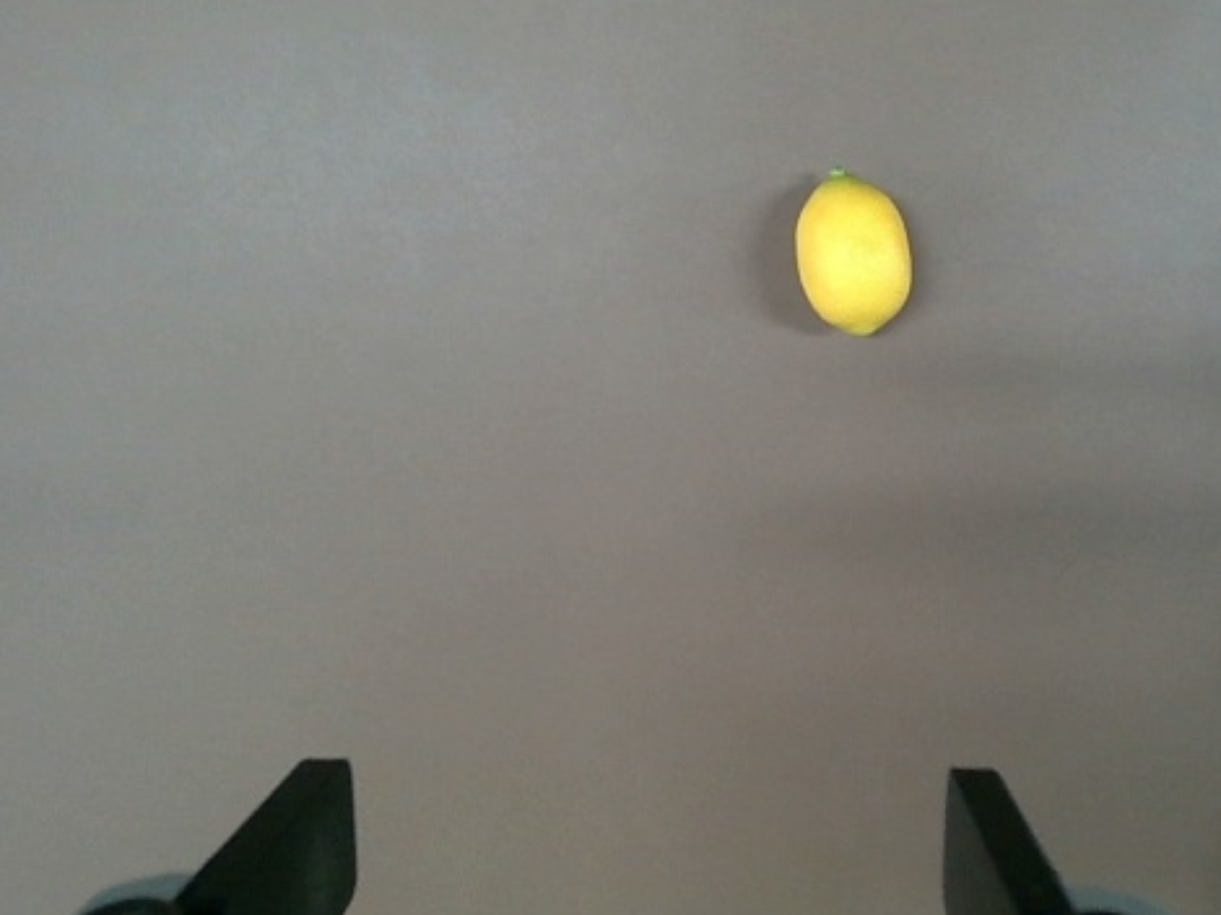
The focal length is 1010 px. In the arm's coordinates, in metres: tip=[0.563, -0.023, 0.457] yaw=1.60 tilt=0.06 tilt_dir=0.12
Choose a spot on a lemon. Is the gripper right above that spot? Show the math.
Lemon: at (848, 237)
Going straight down, the gripper lands at: (694, 428)
Error right in the picture ≈ 0.086 m
Error up in the picture ≈ 0.111 m
Picture right, in the arm's axes = (cos(yaw), sin(yaw)) = (cos(1.60), sin(1.60)) = (-0.029, 1.000)
Picture up, in the arm's axes = (-sin(yaw), cos(yaw)) = (-1.000, -0.029)
Move = error right × picture right + error up × picture up = 0.086 × (-0.029, 1.000) + 0.111 × (-1.000, -0.029) = (-0.113, 0.083) m
Target = tip + move = (0.563, -0.023) + (-0.113, 0.083) = (0.450, 0.060) m
Distance to move = √((-0.113)² + 0.083²) = 0.140 m
Lined up (within 0.02 m)? 0.140 ≥ 0.02, so no
